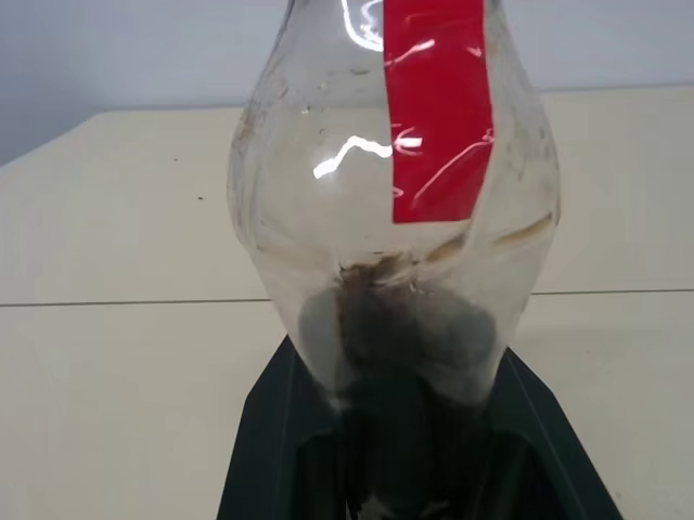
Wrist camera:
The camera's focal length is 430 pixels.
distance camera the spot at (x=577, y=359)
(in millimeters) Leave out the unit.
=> 159
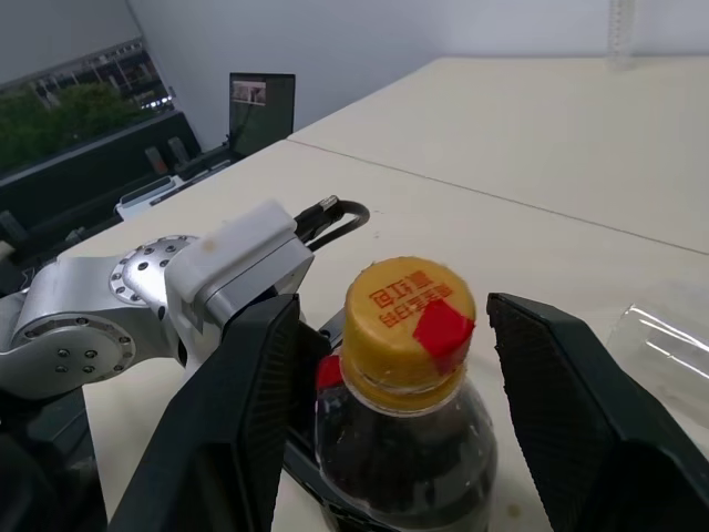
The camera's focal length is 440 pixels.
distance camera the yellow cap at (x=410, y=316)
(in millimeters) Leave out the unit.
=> 85
